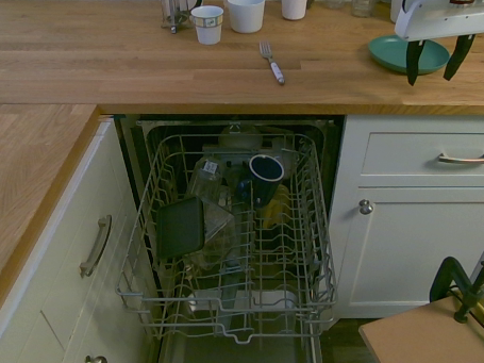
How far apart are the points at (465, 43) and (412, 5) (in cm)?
15.9
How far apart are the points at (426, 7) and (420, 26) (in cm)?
3.1
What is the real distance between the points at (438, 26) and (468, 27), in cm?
6.4
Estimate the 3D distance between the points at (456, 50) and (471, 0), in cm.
11.3
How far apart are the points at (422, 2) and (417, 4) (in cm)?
0.9
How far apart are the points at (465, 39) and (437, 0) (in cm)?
12.1
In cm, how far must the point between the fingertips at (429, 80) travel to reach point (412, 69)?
6.2
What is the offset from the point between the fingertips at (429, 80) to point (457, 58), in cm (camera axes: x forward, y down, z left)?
-2.7, -3.8, -4.3
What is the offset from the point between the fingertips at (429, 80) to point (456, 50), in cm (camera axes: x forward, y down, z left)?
-2.7, -5.2, -4.1
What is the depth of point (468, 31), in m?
0.76
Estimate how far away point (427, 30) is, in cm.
73.5
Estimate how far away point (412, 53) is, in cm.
77.8
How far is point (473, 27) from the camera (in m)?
0.76
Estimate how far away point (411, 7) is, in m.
0.70
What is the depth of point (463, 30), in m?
0.76
